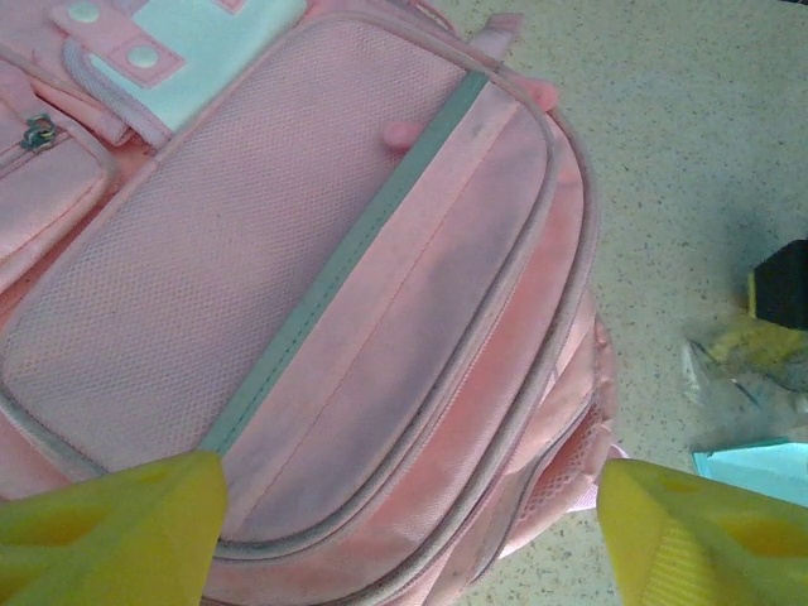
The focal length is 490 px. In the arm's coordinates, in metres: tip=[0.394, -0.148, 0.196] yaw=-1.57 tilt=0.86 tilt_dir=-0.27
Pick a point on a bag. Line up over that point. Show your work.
Bag: pixel (321, 284)
Going straight down, the gripper lands at: (344, 481)
Gap right in the image ≈ -0.011 m
Gap up in the image ≈ 0.068 m
Image right, in the arm's axes = (cos(yaw), sin(yaw)) = (cos(-1.57), sin(-1.57)) = (0.001, -1.000)
Image up, in the arm's axes = (-sin(yaw), cos(yaw)) = (1.000, 0.001)
Move = gap right × image right + gap up × image up = -0.011 × (0.001, -1.000) + 0.068 × (1.000, 0.001) = (0.068, 0.011) m
Goal = tip + move = (0.394, -0.148) + (0.068, 0.011) = (0.462, -0.137) m
Distance to move = √(0.068² + 0.011²) = 0.069 m
Lined up before the move (within 0.02 m)? 0.069 ≥ 0.02, so no
